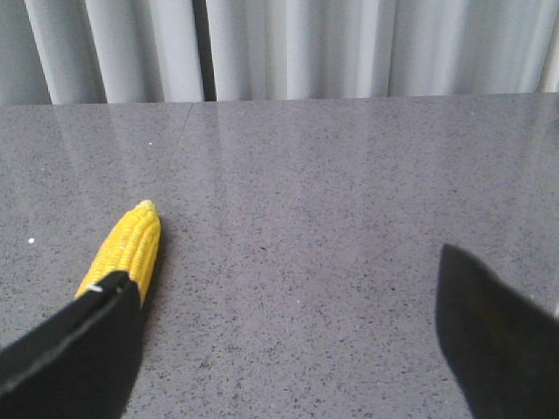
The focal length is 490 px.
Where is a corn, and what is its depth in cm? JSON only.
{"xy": [129, 249], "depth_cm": 40.8}
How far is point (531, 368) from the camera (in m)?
0.077
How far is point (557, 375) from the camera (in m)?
0.070
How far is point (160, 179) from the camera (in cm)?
58.5
